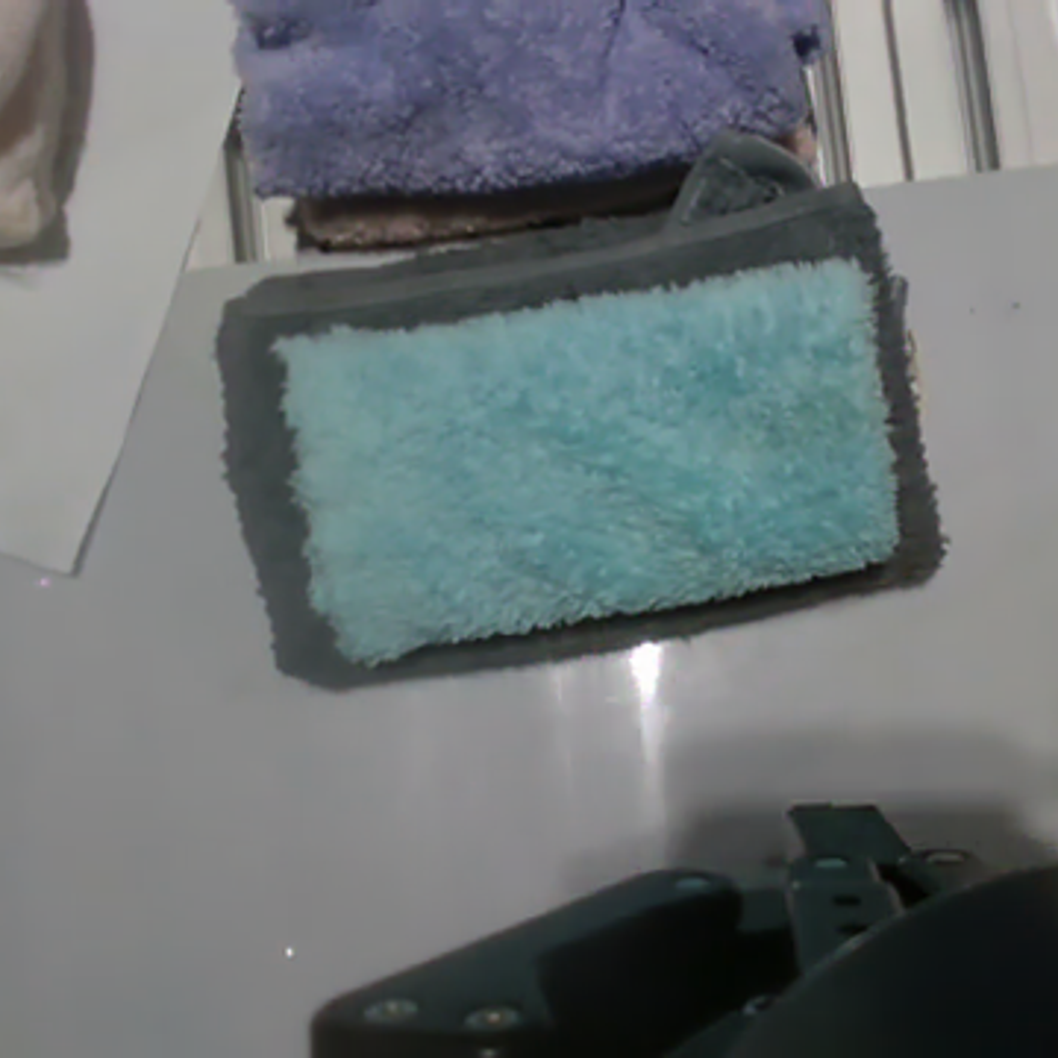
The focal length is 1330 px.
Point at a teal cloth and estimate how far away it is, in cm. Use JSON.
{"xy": [598, 456], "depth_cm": 32.7}
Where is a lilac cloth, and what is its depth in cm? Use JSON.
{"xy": [421, 98], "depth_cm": 35.3}
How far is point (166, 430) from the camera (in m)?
0.409
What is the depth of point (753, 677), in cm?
39.7
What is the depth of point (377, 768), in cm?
39.7
